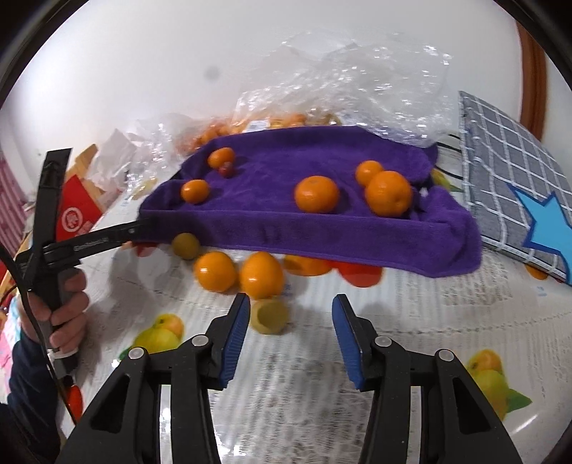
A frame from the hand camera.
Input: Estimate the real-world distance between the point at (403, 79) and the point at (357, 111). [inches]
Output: approximately 3.8 inches
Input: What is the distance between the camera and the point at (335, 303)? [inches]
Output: approximately 4.5 inches
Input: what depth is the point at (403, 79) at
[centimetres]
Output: approximately 22.2 centimetres
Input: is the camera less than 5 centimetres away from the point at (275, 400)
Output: no
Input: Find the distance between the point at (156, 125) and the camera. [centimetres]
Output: approximately 31.9 centimetres
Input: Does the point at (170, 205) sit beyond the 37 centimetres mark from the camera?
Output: no
